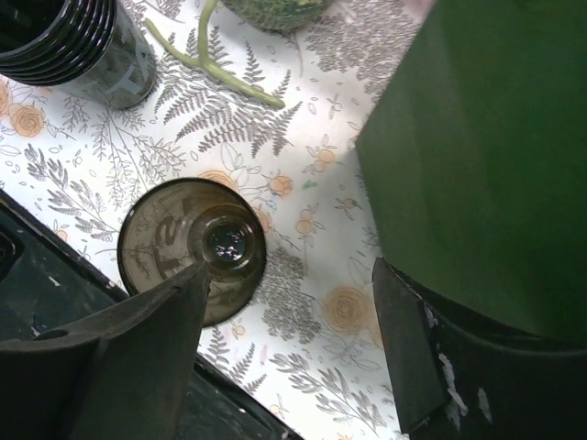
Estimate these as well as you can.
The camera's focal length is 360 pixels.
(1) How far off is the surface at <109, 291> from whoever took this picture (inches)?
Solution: 12.2 in
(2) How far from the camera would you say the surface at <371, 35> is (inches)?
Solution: 11.6 in
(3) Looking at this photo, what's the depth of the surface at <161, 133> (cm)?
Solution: 30.3 cm
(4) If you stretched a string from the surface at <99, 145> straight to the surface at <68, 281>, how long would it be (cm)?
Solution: 12.2 cm
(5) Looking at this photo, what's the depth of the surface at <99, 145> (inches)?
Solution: 12.0 in
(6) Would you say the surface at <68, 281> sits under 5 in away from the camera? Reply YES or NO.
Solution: NO
